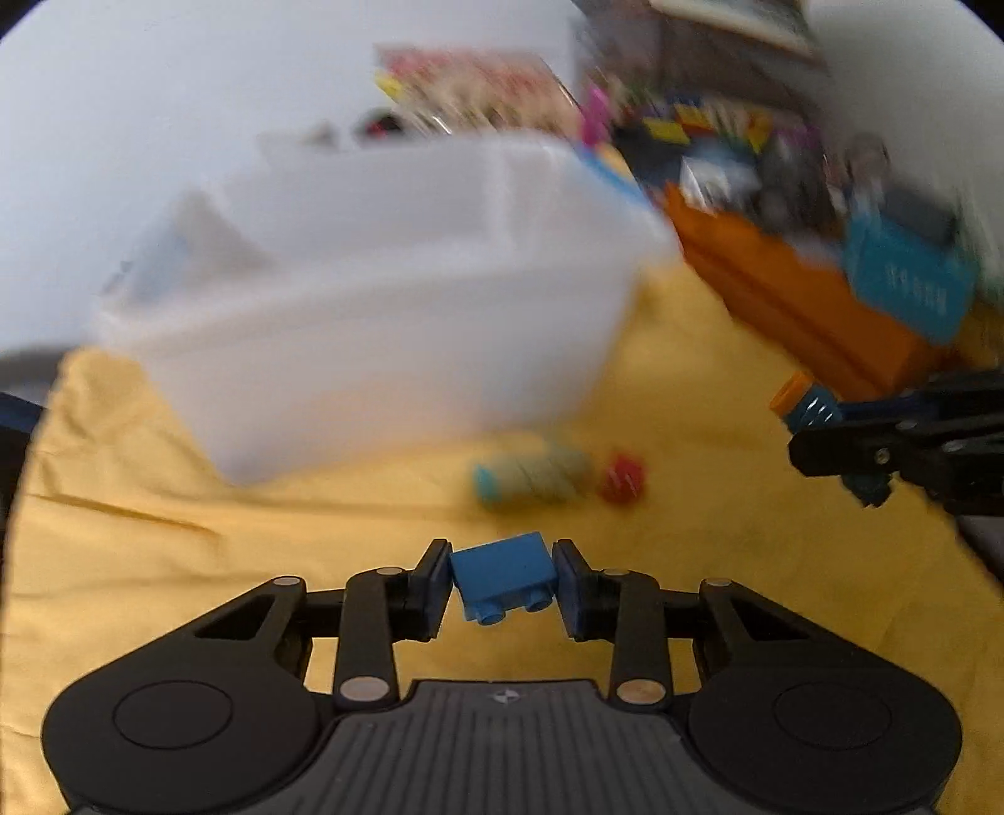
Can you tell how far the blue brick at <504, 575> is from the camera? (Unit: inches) ~5.2 inches
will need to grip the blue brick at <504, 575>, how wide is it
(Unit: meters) ~0.028 meters
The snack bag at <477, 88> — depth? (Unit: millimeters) ~421 millimeters
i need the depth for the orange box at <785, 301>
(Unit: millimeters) ~342 millimeters
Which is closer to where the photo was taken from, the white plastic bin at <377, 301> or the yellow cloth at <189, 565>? The white plastic bin
